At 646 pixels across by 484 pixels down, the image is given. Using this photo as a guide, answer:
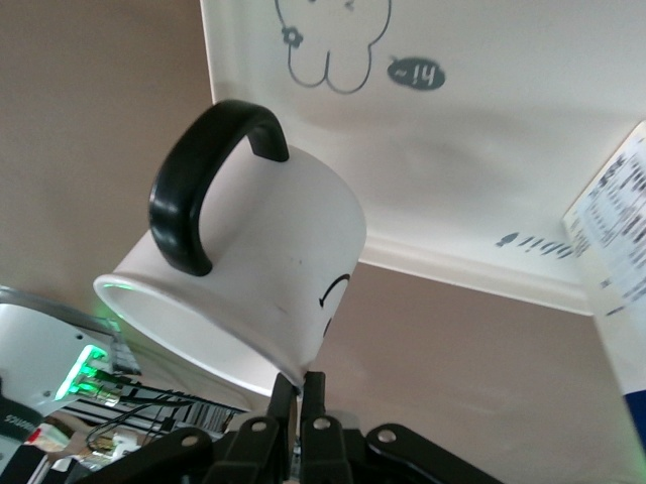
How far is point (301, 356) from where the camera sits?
13.6 centimetres

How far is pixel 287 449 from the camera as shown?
129 mm

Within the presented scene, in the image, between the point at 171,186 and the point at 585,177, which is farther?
the point at 585,177

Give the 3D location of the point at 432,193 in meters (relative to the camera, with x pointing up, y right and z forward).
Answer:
(0.033, 0.066, 0.242)

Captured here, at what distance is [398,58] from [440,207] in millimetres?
98

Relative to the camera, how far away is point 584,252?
207 millimetres

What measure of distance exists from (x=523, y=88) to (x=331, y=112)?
0.313 feet

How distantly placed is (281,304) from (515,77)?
0.15 metres

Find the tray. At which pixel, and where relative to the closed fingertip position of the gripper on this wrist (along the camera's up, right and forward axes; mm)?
[485,151], offset (114, 97, 49)

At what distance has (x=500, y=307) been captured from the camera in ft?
1.03

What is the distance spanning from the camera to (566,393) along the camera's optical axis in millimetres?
398

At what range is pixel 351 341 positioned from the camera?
0.41 metres

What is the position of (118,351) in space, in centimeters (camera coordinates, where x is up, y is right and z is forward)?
(-16.5, -32.6, 60.9)

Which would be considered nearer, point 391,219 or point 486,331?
point 391,219

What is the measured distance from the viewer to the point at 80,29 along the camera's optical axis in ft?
0.69

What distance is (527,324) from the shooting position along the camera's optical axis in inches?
12.76

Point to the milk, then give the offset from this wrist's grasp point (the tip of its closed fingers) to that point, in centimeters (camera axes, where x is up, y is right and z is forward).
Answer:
[618, 237], offset (6.6, 14.9, 1.9)

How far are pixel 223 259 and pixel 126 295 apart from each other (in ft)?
0.19

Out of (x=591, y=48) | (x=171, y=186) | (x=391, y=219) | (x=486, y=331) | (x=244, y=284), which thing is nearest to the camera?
(x=171, y=186)

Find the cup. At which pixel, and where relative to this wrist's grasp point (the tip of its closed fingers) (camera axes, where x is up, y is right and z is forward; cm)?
(262,262), offset (5.7, -1.1, -3.3)
